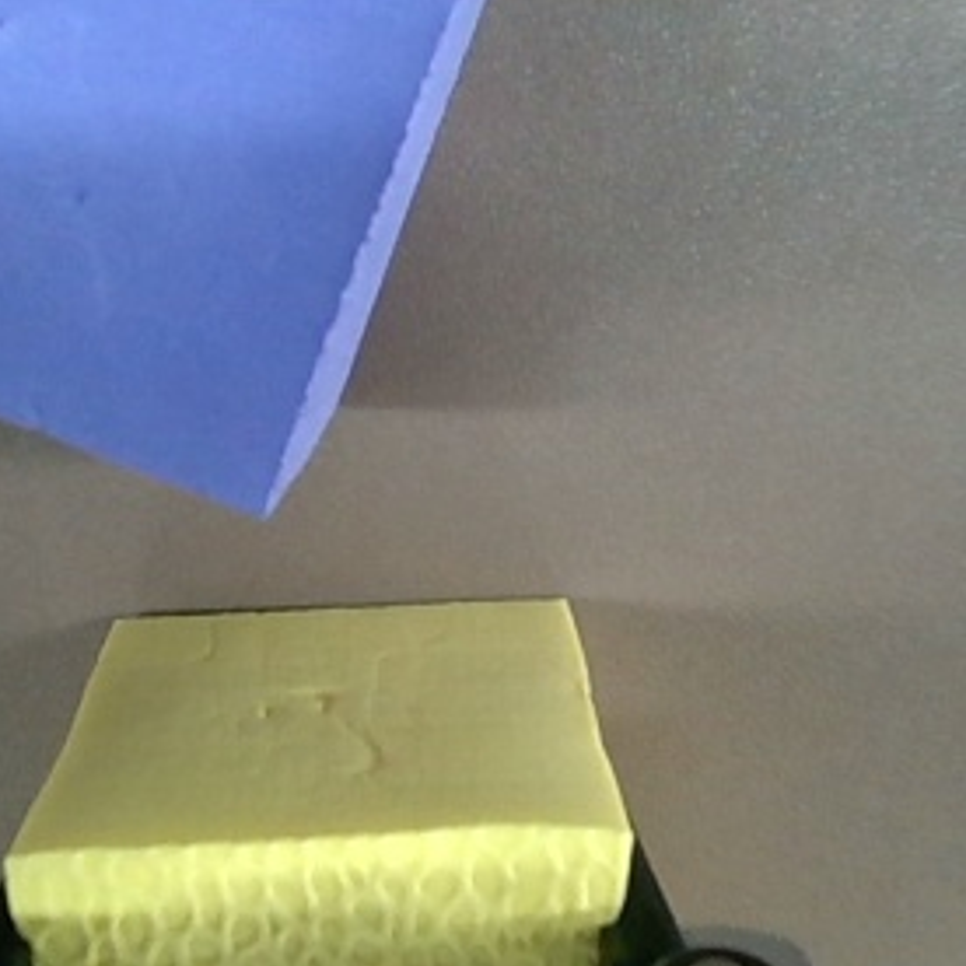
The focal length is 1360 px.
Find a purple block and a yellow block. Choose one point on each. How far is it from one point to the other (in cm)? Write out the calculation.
Purple block: pixel (106, 22), depth ≈ 11.4 cm
Yellow block: pixel (323, 852), depth ≈ 12.4 cm
Gap in the image plane ≈ 7.6 cm
Depth gap = 12.4 - 11.4 = 1.0 cm
Total distance = sqrt(gap in the image plane^2 + depth gap^2) = sqrt(7.6^2 + 1.0^2) = 7.7 cm
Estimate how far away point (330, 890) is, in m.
0.12
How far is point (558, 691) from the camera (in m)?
0.15
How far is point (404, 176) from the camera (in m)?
0.14
